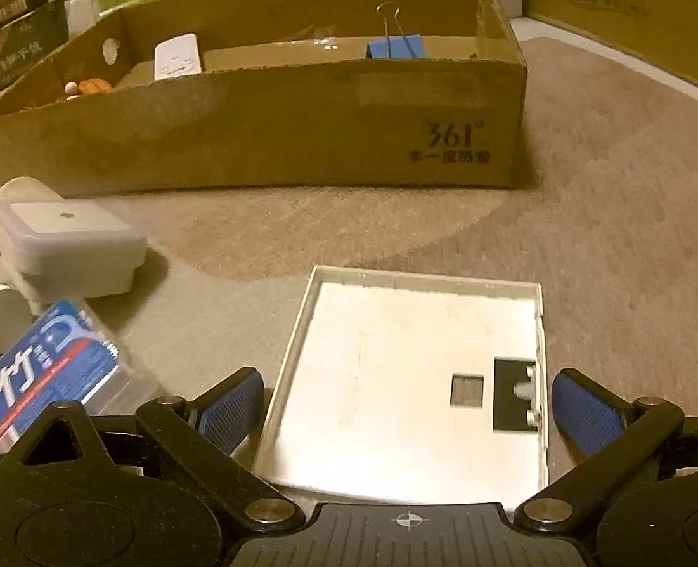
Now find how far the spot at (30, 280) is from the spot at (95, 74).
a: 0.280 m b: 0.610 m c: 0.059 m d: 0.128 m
a

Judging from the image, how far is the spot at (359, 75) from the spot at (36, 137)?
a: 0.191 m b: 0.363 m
a

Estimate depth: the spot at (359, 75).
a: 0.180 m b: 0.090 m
a

